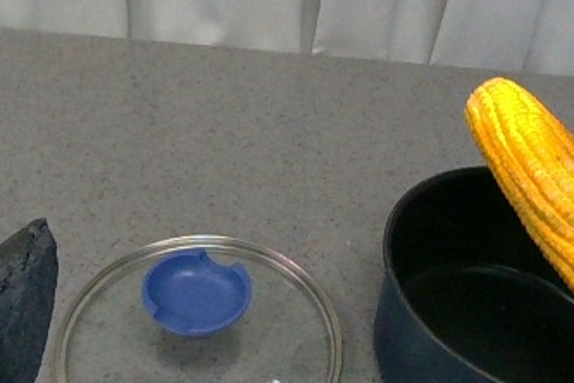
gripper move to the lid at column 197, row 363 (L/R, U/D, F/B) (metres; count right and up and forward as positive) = [-0.055, -0.257, +0.198]
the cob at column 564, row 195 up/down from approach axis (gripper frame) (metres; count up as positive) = -0.135
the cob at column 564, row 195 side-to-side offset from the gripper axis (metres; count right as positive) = +0.133
